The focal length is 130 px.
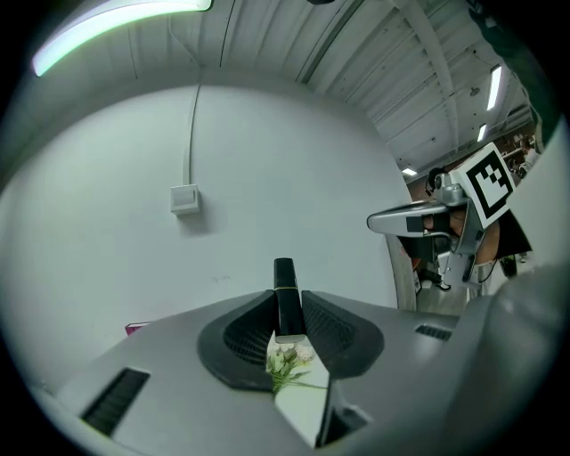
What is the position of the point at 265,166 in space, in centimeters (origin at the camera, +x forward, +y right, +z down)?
(53.3, -8.2, -25.7)

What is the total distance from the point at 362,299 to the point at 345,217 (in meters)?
0.426

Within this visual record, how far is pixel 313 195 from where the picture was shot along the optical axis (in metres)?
0.593

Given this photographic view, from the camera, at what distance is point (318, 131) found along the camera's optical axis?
0.744 meters

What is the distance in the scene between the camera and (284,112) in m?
0.673

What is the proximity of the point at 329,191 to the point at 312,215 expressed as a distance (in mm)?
181

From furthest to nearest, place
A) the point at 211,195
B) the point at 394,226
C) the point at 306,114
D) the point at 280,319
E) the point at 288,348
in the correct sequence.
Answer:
the point at 306,114 → the point at 211,195 → the point at 288,348 → the point at 394,226 → the point at 280,319

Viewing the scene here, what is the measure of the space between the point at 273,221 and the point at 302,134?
563 millimetres

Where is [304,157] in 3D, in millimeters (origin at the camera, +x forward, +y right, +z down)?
(630, 96, -354)

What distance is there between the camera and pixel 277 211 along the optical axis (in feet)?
1.663

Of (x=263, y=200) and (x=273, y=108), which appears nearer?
(x=263, y=200)

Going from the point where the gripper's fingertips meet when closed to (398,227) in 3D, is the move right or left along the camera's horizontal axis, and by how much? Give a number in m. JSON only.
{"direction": "right", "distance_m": 0.137}

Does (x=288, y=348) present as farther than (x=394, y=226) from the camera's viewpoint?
Yes

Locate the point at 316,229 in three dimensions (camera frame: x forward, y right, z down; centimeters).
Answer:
(55.5, 13.2, 1.0)

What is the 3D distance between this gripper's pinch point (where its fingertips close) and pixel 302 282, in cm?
40.3

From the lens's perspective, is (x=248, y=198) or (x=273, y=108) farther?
(x=273, y=108)

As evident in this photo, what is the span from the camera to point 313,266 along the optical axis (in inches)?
20.13

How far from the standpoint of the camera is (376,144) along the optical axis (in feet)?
3.647

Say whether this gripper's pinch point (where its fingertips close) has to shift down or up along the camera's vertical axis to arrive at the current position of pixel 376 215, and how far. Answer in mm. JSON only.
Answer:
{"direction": "up", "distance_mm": 69}

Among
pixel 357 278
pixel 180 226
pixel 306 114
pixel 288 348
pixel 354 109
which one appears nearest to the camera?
pixel 288 348

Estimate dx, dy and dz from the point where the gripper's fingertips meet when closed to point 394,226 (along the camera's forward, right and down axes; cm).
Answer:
(3.6, 13.4, -5.4)

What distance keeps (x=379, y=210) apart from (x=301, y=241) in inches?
26.24

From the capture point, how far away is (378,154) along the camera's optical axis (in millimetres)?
1047

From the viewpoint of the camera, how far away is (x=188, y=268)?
350 mm

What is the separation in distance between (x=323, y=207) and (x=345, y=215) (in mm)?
137

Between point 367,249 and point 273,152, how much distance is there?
68.8cm

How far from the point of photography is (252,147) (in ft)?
1.740
